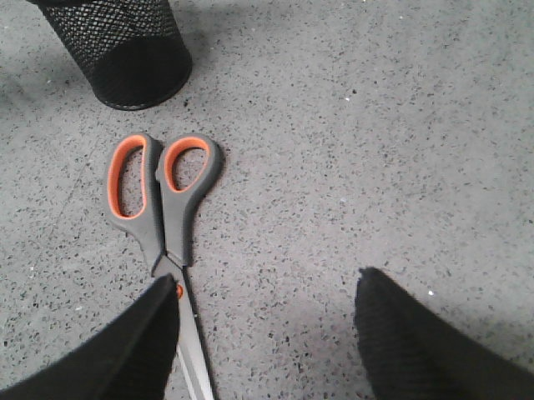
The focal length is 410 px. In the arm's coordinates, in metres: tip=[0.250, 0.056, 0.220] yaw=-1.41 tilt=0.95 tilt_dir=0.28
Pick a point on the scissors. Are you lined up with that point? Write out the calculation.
Scissors: pixel (162, 227)
Going straight down, the gripper lands at: (309, 370)
Gap right in the picture ~ -0.082 m
Gap up in the picture ~ 0.084 m
Picture right, in the arm's axes = (cos(yaw), sin(yaw)) = (cos(-1.41), sin(-1.41)) = (0.160, -0.987)
Picture up, in the arm's axes = (-sin(yaw), cos(yaw)) = (0.987, 0.160)
Move = gap right * picture right + gap up * picture up = -0.082 * (0.160, -0.987) + 0.084 * (0.987, 0.160) = (0.070, 0.094) m
New position = tip + move = (0.250, 0.056) + (0.070, 0.094) = (0.320, 0.150) m
Distance to move = sqrt(0.070**2 + 0.094**2) = 0.117 m
Lined up (within 0.02 m)? 0.117 >= 0.02, so no
